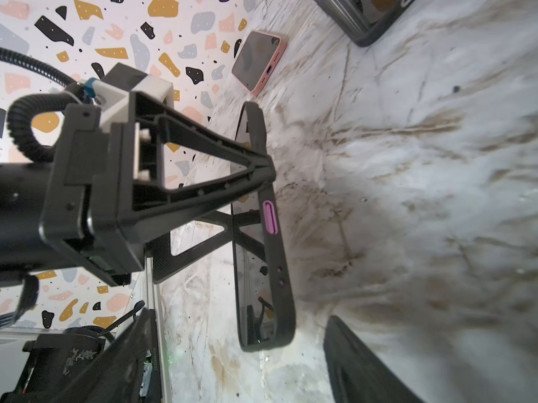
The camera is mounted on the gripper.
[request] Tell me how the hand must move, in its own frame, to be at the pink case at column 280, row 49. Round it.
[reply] right by 0.06 meters, up by 0.12 meters, forward by 0.28 meters
